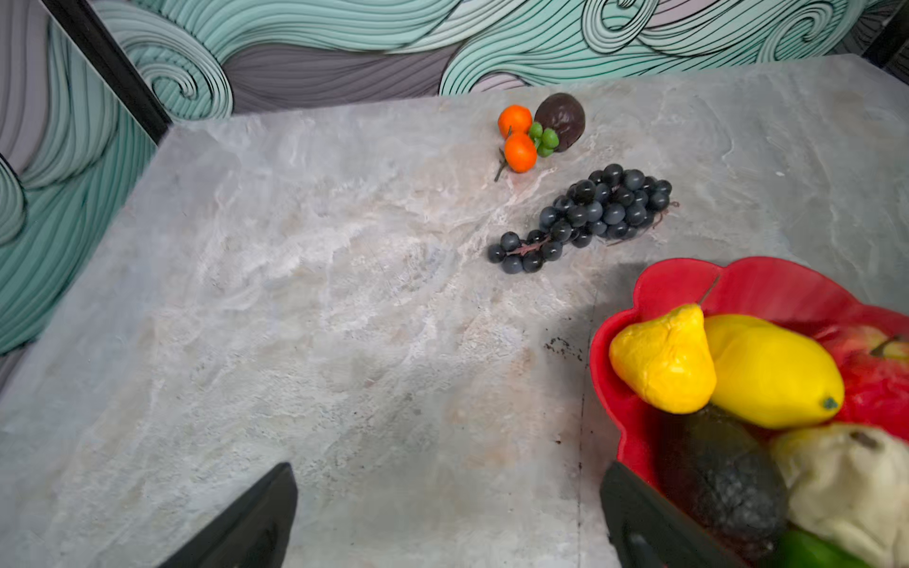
- Which way does the yellow pear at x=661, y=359 travel if it's shoved outward, away from the photo's middle, left or right?
- Right
- If this photo were flipped top-to-bottom, would the yellow pear appear to the right or left of the dark round fruit at x=509, y=241?
- Right
- Switching sharp focus from the dark round fruit at x=509, y=241 to the yellow pear, should the focus distance move nearer or farther?
- Nearer
